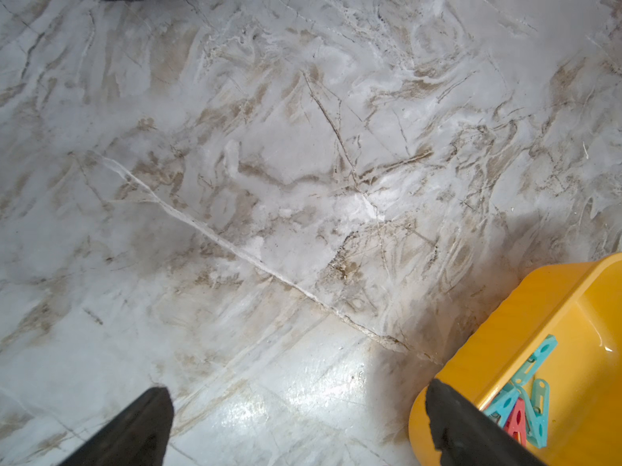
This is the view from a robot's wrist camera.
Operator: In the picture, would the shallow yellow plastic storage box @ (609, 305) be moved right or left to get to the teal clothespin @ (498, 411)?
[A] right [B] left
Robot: [B] left
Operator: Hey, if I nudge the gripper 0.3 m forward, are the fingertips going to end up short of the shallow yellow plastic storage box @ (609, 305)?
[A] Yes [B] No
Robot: [B] No
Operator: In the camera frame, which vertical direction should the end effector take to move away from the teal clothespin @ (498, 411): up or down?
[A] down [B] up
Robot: [B] up
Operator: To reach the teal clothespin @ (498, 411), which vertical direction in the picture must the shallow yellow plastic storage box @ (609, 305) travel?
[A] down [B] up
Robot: [A] down
